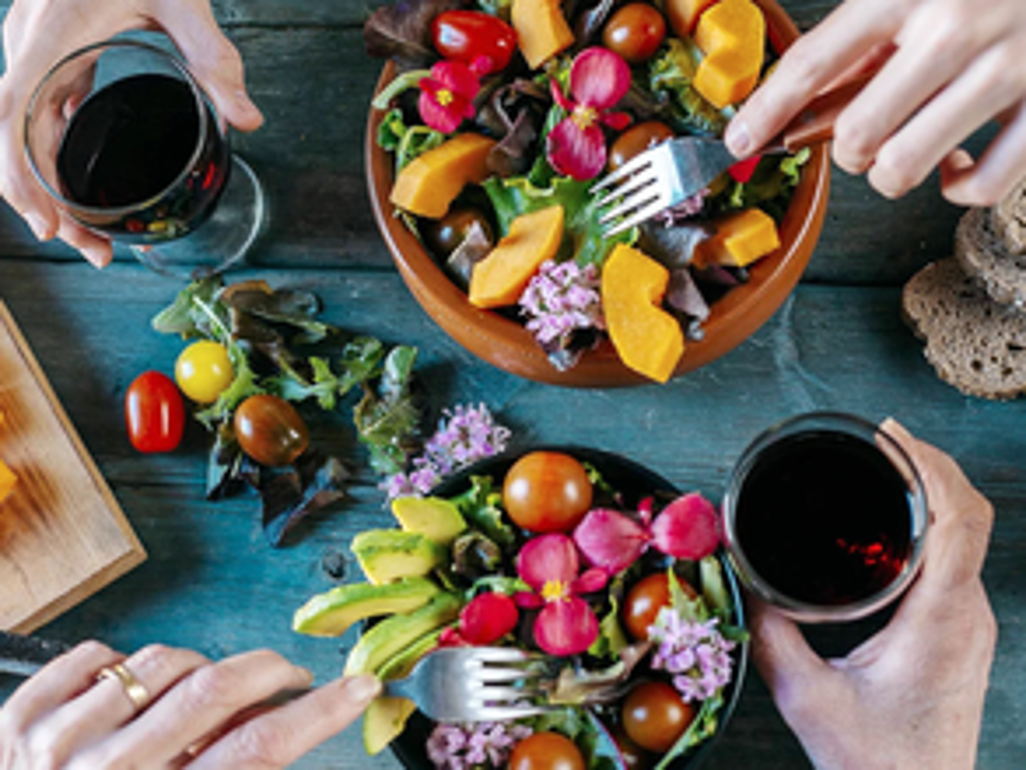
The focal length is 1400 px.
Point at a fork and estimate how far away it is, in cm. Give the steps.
Pixel: (702, 162)
Opposite edges: (600, 204), (863, 85)
Apparent size = sqrt((863 - 600)**2 + (204 - 85)**2) = 289 px
Actual size ~ 10.5 cm
Distance from the camera = focal length * actual size / apparent size = 1400 * 10.5 / 289 = 50.9 cm
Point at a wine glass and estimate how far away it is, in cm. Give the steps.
Pixel: (141, 155)
Opposite edges: (57, 64), (239, 260)
Apparent size = sqrt((239 - 57)**2 + (260 - 64)**2) = 267 px
Actual size ~ 11.0 cm
Distance from the camera = focal length * actual size / apparent size = 1400 * 11.0 / 267 = 57.7 cm
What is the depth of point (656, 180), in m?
0.51
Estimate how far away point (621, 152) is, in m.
0.53
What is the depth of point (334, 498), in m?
0.62
